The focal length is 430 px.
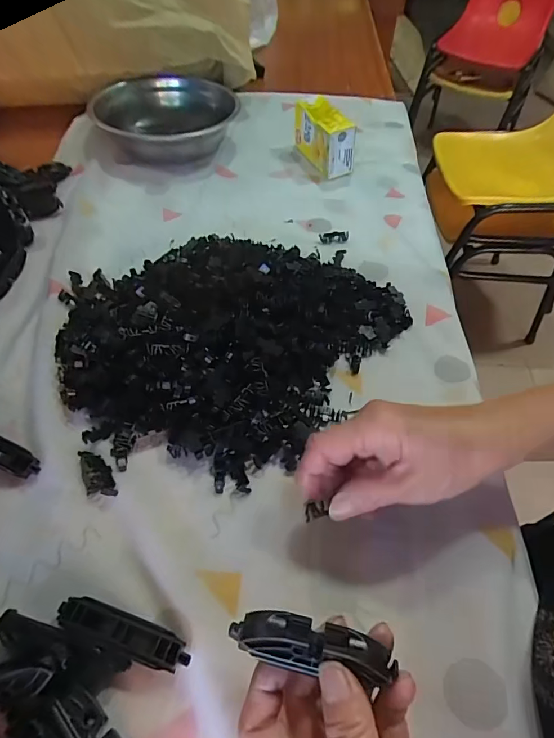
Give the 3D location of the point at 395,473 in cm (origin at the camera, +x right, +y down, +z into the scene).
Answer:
(7.2, 6.4, 26.2)

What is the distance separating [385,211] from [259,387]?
12.70 inches

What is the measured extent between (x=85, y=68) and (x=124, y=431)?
1.909 feet

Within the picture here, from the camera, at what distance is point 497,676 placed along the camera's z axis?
0.240m

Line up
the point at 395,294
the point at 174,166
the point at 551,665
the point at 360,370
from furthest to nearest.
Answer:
the point at 174,166 → the point at 395,294 → the point at 360,370 → the point at 551,665

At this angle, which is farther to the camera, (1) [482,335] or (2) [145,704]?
(1) [482,335]

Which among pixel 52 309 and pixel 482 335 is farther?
pixel 482 335

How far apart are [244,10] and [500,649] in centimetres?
86.4

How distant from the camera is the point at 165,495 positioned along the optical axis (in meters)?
0.318

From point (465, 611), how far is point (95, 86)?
2.588 feet

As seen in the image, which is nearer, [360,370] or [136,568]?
[136,568]

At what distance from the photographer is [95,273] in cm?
45.2

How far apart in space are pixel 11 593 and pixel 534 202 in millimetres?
1071

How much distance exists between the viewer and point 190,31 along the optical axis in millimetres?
645

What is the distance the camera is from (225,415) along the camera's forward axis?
1.102 feet

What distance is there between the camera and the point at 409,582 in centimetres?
28.0

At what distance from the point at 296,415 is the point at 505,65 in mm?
1755

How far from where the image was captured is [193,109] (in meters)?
0.654

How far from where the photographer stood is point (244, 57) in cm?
67.2

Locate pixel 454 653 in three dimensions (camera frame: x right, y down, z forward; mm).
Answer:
(103, 166, 251)

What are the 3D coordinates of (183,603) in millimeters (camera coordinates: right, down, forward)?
(-58, 146, 269)

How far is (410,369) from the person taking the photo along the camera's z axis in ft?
1.300

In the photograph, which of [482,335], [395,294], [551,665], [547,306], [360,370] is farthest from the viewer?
[482,335]
